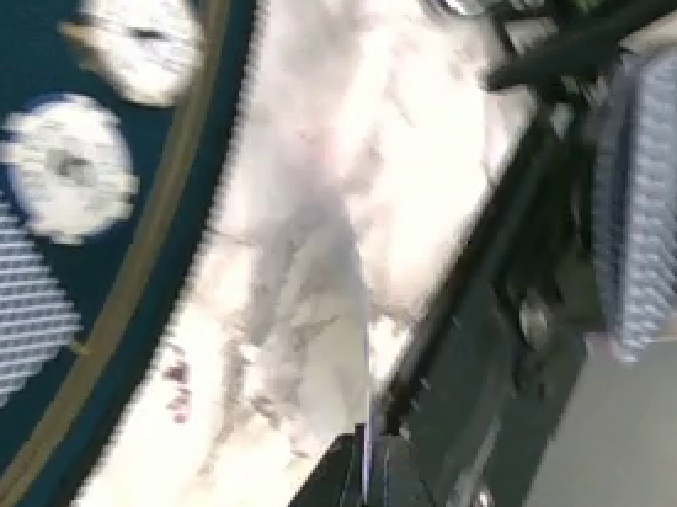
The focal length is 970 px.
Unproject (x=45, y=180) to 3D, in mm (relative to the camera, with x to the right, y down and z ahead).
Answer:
(-76, -19, 261)

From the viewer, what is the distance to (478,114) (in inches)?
18.22

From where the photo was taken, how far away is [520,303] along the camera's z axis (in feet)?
1.611

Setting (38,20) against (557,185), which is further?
(557,185)

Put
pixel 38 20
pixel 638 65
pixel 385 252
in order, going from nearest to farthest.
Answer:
pixel 638 65 < pixel 38 20 < pixel 385 252

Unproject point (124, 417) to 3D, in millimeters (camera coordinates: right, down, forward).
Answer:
(-63, 48, 287)

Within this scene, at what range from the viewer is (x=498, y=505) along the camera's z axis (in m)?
0.481

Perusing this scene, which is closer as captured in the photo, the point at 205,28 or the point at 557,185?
the point at 205,28

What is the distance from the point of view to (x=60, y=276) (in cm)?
26.6

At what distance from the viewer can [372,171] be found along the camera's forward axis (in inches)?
15.47

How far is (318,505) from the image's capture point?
0.109 metres

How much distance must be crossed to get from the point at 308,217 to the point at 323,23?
72 millimetres

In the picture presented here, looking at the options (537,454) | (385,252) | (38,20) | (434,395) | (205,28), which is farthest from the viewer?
(537,454)

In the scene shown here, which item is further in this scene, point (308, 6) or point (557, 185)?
point (557, 185)

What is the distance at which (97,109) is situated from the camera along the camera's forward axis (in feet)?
0.904

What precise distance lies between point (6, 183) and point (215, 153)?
78 millimetres

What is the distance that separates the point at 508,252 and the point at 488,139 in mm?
57

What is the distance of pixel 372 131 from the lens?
0.392m

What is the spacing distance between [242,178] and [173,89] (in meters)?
0.044

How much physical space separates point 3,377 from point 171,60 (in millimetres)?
106

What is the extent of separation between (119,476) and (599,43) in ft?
0.600

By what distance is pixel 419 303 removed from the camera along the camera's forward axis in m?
0.423

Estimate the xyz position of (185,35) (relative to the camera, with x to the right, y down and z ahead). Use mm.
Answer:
(-45, -65, 301)
